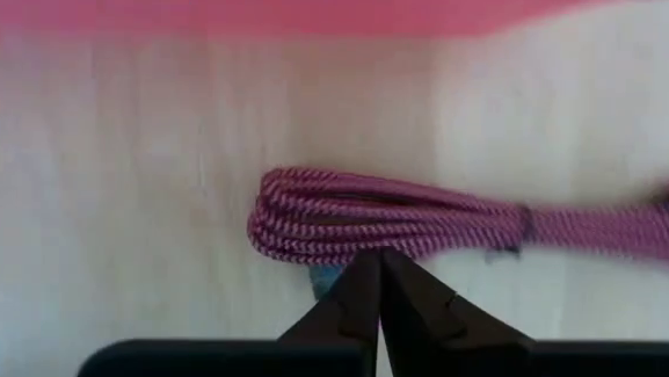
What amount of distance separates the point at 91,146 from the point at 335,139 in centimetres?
7.8

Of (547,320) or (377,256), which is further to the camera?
(547,320)

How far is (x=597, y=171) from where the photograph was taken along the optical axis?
124 mm

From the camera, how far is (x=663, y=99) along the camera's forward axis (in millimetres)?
122

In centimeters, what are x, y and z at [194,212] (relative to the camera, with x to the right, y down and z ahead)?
(-4.6, 0.8, 12.2)

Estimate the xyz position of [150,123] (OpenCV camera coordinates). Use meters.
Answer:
(-0.058, -0.021, 0.119)

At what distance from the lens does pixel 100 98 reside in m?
0.12

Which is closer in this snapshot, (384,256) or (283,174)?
(384,256)

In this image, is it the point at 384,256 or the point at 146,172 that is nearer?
the point at 384,256

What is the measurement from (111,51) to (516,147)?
132mm

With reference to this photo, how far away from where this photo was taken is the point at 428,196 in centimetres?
11.7

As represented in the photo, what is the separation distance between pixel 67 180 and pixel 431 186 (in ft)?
0.39

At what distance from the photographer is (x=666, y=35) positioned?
0.391 ft

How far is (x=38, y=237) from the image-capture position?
122 millimetres

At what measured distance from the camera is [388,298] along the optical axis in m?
0.09

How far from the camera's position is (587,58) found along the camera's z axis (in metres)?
0.12

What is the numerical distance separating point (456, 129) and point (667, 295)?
9.9 cm

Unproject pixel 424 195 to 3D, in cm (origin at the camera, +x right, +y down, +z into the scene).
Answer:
(2.8, 0.2, 11.7)

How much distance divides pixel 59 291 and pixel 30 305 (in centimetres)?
1.1

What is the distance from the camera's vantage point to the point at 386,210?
0.12 metres

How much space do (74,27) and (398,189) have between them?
10.9 centimetres
